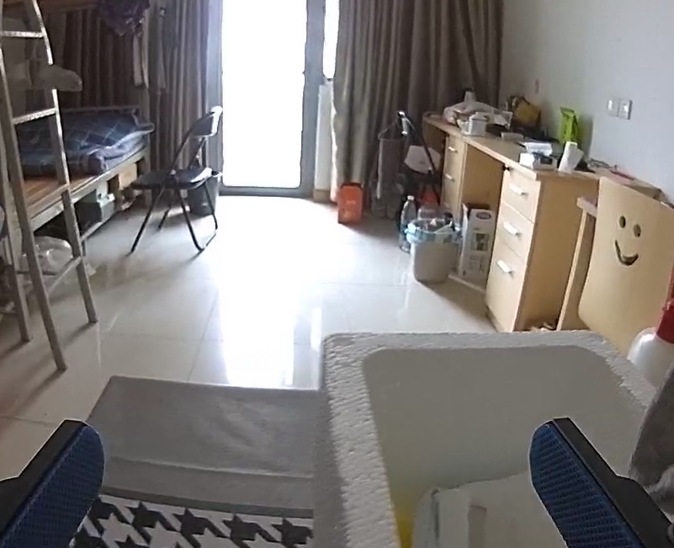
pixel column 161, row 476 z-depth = 37 cm
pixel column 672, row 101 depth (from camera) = 162 cm
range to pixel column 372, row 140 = 355 cm
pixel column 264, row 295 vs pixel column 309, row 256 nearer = pixel column 264, row 295
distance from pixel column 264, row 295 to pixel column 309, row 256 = 55 cm
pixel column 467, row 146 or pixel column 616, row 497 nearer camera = pixel column 616, row 497
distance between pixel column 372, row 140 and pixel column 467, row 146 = 114 cm
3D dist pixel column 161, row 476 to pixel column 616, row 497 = 36 cm
